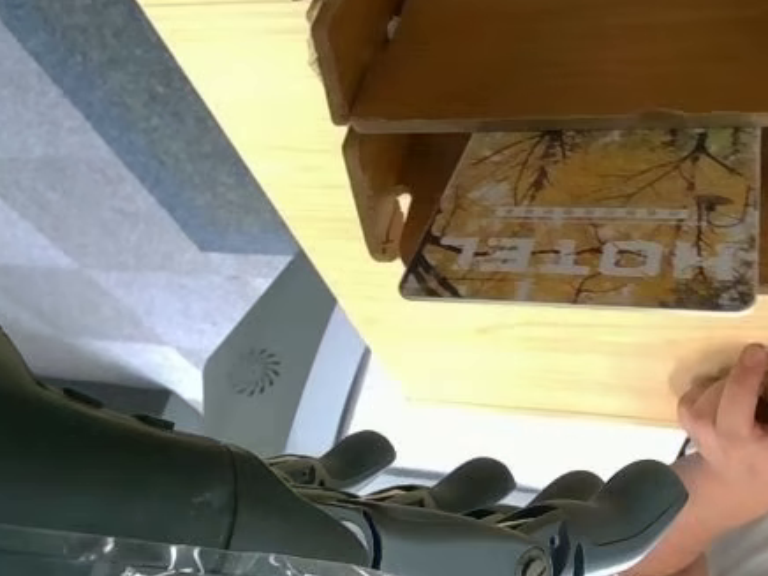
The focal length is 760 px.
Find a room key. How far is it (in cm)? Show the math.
Pixel: (590, 217)
Opposite edges: (434, 217), (758, 217)
Size in the image = 758 - 434 = 324 px
Physical size ≈ 5.5 cm
Depth = focal length * physical size / size in the image = 760 * 5.5 / 324 = 12.9 cm
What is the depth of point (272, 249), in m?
2.16
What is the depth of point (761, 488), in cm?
53.3
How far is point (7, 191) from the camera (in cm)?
213.0
